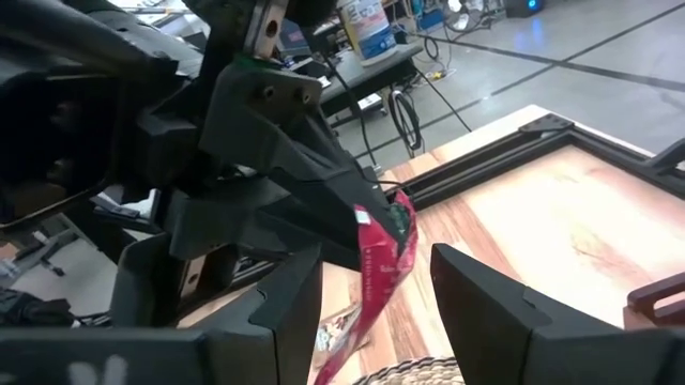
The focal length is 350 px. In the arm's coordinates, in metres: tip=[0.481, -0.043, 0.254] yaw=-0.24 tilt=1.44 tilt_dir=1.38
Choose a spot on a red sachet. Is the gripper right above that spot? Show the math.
Red sachet: pixel (386, 266)
Going straight down, the gripper lands at: (378, 255)
Error right in the picture ≈ 0.001 m
Error up in the picture ≈ 0.001 m
Picture right, in the arm's axes = (cos(yaw), sin(yaw)) = (cos(-0.24), sin(-0.24)) = (0.971, -0.238)
Picture up, in the arm's axes = (-sin(yaw), cos(yaw)) = (0.238, 0.971)
Move = error right × picture right + error up × picture up = 0.001 × (0.971, -0.238) + 0.001 × (0.238, 0.971) = (0.001, 0.001) m
Target = tip + move = (0.481, -0.043) + (0.001, 0.001) = (0.482, -0.042) m
Distance to move = √(0.001² + 0.001²) = 0.001 m
Lined up (within 0.02 m)? 0.001 < 0.02, so yes
